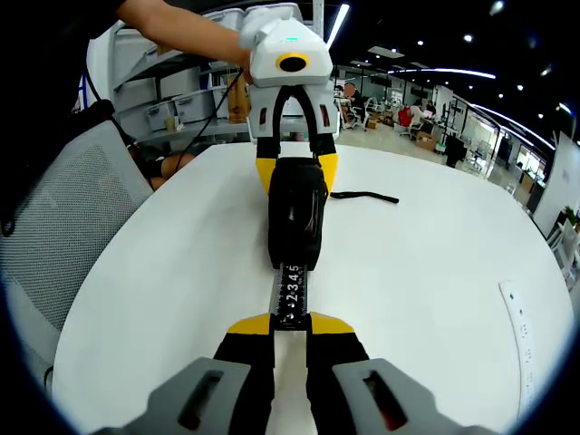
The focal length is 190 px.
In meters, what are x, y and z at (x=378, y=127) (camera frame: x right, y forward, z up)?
(2.296, 4.383, 2.625)

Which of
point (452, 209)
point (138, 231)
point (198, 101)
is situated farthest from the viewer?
point (198, 101)

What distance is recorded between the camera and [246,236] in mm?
206

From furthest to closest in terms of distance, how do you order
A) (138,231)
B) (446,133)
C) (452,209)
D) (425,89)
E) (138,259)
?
(425,89)
(446,133)
(452,209)
(138,231)
(138,259)

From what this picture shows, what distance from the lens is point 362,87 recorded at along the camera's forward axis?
430.5 cm

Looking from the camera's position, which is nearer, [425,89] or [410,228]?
[410,228]

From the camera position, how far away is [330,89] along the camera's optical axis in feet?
0.534

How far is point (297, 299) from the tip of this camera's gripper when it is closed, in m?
0.009

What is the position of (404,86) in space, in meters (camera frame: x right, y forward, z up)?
(3.333, 3.934, 4.136)

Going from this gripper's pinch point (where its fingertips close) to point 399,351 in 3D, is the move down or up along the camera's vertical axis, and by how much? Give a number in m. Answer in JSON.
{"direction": "down", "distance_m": 0.038}

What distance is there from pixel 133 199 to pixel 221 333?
1.001 ft

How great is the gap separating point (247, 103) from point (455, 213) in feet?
3.422

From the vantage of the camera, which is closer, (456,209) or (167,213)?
(167,213)

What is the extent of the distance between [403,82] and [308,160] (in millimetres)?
6522

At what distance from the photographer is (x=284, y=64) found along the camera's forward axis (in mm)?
126

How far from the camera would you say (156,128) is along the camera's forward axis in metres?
1.102

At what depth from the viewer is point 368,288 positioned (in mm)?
157

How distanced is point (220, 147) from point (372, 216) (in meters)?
0.433

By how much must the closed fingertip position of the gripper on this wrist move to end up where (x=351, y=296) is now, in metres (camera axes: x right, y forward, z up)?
(0.045, 0.026, -0.001)

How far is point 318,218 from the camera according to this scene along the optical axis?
5.51 inches

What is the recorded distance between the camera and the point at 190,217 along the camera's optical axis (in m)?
0.230

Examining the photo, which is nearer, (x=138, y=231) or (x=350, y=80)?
(x=138, y=231)

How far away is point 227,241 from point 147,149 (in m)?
1.820

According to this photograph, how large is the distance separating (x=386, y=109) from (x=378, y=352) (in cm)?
597.7

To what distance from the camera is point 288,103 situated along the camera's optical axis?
94.7 centimetres

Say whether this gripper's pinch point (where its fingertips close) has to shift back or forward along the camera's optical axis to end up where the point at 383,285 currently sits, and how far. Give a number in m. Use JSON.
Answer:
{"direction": "forward", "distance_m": 0.034}

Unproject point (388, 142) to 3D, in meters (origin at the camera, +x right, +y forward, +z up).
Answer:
(1.866, 3.223, 1.603)
